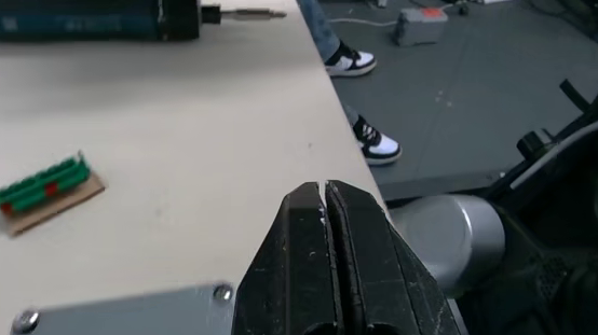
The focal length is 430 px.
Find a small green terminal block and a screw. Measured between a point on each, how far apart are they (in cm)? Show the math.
Small green terminal block: pixel (34, 191), depth ≈ 21.9 cm
Screw: pixel (26, 320), depth ≈ 14.1 cm
Gap across the image ≈ 5.7 cm
Depth gap = 21.9 - 14.1 = 7.8 cm
Straight-line distance = √(gap across the image² + depth gap²) = √(5.7² + 7.8²) = 9.7 cm
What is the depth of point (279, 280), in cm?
6.3
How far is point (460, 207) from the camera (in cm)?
37.0
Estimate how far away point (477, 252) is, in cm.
35.3
